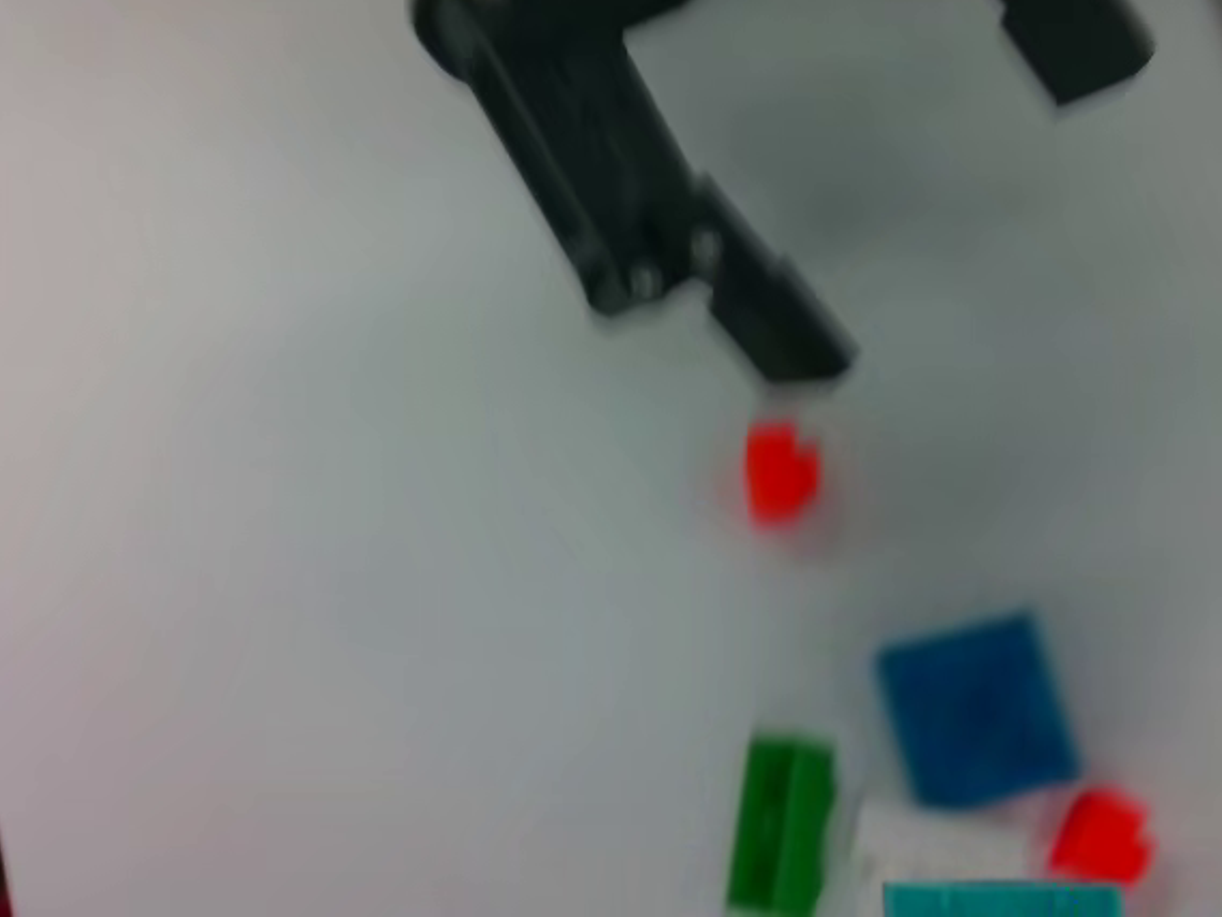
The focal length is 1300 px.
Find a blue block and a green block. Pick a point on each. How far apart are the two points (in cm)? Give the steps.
Blue block: at (976, 718), depth ~ 25.5 cm
Green block: at (791, 778), depth ~ 25.1 cm
Offset across the image ~ 3.8 cm
Depth offset = 25.5 - 25.1 = 0.4 cm
Straight-line distance = sqrt(offset across the image**2 + depth offset**2) = sqrt(3.8**2 + 0.4**2) = 3.8 cm
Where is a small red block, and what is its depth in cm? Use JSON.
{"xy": [1100, 842], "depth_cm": 24.4}
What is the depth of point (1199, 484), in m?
0.277
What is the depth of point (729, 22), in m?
0.312
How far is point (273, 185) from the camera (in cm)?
30.1
